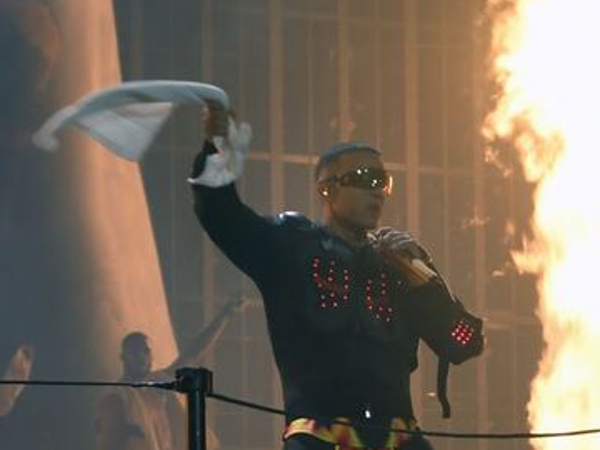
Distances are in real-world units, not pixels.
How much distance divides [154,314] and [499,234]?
3091mm

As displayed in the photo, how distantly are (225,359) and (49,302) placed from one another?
5.26 feet

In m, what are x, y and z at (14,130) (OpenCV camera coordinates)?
(-1.94, -0.64, 13.96)

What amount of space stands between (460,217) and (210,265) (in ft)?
7.01

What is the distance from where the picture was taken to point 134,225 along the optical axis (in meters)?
14.4

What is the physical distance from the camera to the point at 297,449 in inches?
280

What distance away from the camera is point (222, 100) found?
7.00m

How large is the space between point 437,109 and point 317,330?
883 centimetres

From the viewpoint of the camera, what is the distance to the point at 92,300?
14.1 metres

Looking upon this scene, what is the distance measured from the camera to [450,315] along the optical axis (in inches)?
295

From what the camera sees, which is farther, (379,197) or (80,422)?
(80,422)

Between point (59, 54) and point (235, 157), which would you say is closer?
point (235, 157)

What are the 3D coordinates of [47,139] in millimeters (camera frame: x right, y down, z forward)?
(-851, -290, 6939)

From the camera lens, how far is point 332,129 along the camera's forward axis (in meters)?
15.4

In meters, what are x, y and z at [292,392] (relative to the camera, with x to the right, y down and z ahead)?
(-0.03, 0.59, 7.28)

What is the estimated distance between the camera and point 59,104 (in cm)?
1402

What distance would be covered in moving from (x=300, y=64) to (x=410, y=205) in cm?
137

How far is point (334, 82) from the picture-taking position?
611 inches

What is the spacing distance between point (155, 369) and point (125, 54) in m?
2.26

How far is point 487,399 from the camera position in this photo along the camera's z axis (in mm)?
15874

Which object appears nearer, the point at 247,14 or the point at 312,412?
the point at 312,412
